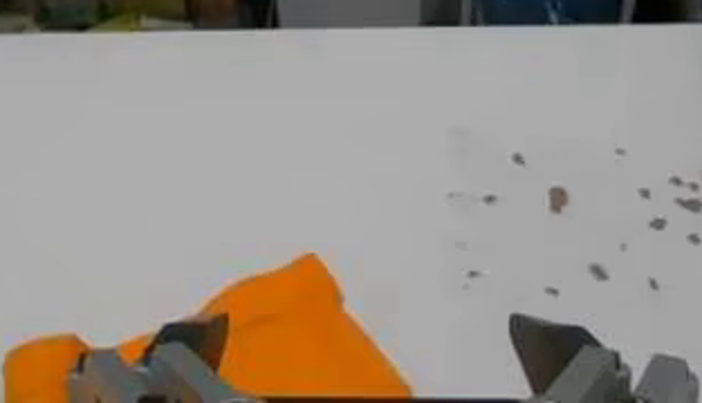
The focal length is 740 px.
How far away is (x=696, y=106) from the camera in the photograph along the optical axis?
1.212 feet

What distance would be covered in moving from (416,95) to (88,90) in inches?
7.30

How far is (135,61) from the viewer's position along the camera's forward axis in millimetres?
431

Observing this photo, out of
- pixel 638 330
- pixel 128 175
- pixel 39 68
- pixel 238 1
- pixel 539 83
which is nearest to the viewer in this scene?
pixel 638 330

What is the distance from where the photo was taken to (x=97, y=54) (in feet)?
1.447

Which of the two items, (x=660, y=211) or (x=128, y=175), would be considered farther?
(x=128, y=175)

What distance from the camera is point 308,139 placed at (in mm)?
367

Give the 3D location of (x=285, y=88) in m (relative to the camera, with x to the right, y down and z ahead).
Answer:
(-0.036, -0.063, 0.402)

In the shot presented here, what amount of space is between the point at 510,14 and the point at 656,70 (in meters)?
1.182

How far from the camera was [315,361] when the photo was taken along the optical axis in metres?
0.269

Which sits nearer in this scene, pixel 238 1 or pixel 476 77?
pixel 476 77

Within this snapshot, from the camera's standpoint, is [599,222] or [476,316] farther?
[599,222]

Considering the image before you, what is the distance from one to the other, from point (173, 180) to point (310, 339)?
0.118 metres

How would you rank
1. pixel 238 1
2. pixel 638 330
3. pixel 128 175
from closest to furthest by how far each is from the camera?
pixel 638 330, pixel 128 175, pixel 238 1

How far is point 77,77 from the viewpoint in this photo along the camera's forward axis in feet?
1.393

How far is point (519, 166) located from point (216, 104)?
0.537 ft

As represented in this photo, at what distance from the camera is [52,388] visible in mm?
253

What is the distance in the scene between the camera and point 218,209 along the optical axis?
33.4cm

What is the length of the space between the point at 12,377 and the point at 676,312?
0.241 meters

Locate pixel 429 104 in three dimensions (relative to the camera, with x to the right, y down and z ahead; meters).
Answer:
(0.041, -0.051, 0.384)

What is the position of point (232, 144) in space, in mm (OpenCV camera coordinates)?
(-60, -29, 369)

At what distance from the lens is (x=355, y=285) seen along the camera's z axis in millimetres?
297
